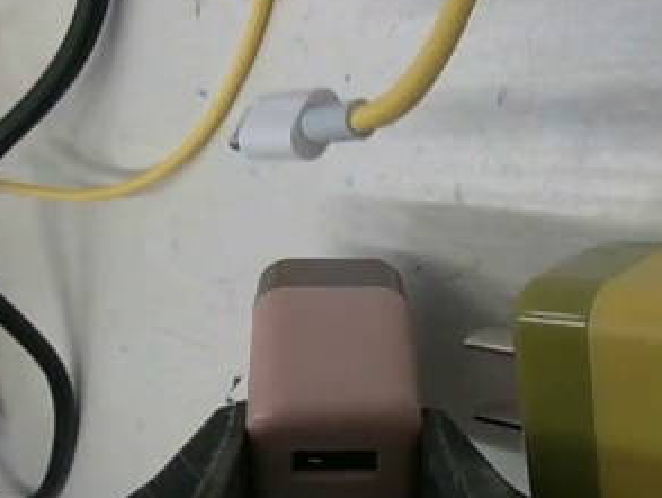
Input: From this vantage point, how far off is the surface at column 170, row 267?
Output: 9.0 inches
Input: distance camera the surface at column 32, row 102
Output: 9.2 inches
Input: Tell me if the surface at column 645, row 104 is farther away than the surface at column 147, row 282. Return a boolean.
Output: false
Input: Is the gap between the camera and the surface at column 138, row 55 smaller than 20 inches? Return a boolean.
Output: true
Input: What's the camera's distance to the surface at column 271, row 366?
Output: 5.2 inches
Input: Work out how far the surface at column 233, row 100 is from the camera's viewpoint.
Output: 7.5 inches
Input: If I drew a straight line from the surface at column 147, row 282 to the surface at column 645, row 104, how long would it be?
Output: 5.9 inches
